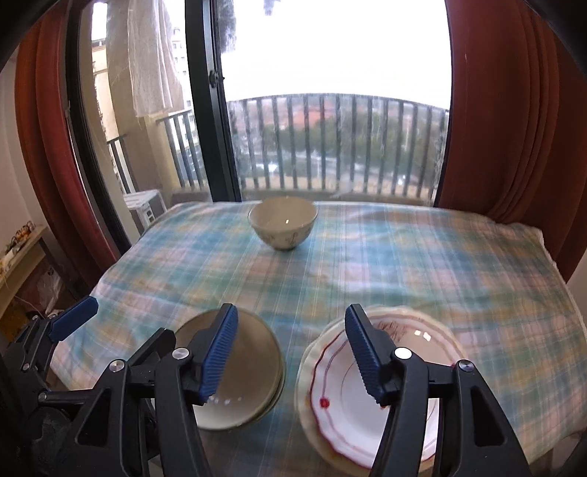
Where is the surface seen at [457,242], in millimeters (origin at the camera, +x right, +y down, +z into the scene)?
(368, 3, 417)

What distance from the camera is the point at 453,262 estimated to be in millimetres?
370

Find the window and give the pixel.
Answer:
(330, 108)

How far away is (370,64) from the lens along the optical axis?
46.5 centimetres

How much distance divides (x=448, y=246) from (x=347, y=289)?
26.2cm

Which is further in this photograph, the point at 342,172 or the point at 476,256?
the point at 342,172

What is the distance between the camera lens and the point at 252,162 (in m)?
0.728

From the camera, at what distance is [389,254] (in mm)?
401

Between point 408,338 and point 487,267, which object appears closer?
point 408,338

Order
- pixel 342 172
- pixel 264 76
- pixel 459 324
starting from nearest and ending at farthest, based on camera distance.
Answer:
pixel 459 324
pixel 264 76
pixel 342 172

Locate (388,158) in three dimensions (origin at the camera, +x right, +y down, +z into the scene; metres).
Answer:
(0.289, -0.247, 0.624)

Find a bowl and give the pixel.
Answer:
[282, 223]

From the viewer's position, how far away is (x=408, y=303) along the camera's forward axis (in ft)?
1.011

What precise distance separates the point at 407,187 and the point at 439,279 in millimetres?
419

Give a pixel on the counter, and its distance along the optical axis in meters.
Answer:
(404,256), 0.392 meters

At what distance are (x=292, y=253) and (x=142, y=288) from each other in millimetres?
298

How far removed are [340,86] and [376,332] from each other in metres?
0.650

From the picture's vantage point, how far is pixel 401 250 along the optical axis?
0.407 m

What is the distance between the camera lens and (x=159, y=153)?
207.8 centimetres

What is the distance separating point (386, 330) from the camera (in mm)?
231
